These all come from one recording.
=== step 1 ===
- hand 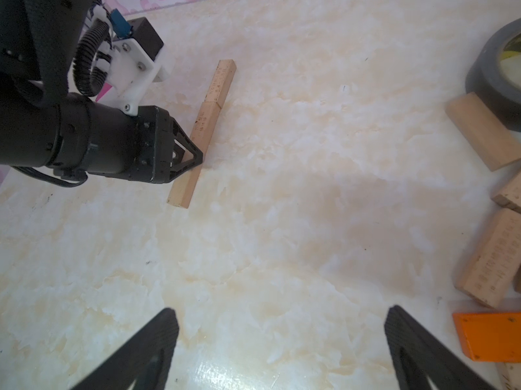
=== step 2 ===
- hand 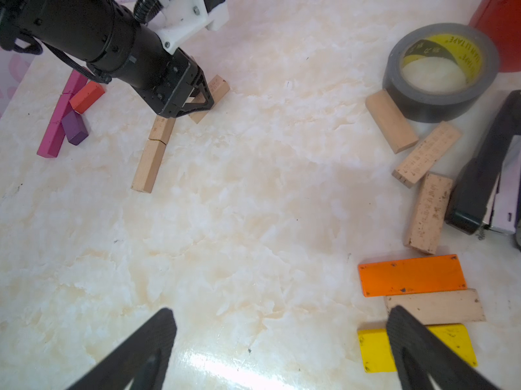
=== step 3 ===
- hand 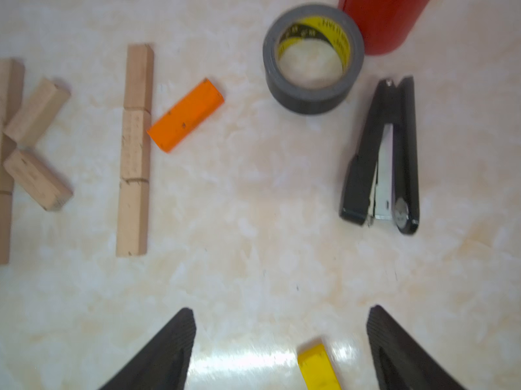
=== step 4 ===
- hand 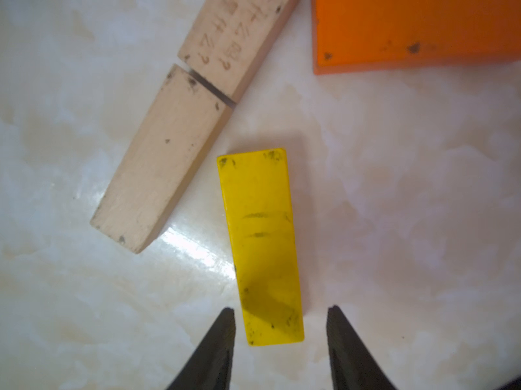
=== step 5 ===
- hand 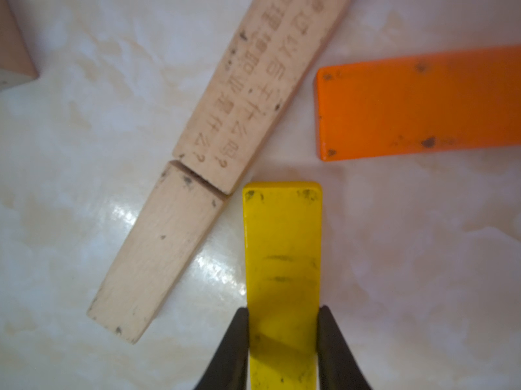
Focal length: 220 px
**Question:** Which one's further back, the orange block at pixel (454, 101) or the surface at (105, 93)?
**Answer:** the surface at (105, 93)

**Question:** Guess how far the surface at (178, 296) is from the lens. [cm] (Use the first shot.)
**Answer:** about 26.7 cm

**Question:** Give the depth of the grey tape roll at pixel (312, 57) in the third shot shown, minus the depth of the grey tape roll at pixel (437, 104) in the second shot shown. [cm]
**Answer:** 4.1 cm

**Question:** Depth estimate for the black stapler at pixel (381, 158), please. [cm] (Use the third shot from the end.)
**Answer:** about 21.5 cm

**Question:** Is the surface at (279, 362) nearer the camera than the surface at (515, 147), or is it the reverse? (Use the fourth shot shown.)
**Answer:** the surface at (515, 147)

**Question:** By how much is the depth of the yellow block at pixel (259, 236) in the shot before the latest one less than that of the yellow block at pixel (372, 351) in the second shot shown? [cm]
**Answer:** 9.8 cm

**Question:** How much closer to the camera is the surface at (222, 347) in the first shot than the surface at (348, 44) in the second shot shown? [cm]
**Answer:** 8.0 cm

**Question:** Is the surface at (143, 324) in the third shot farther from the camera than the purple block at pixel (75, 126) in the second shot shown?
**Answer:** no

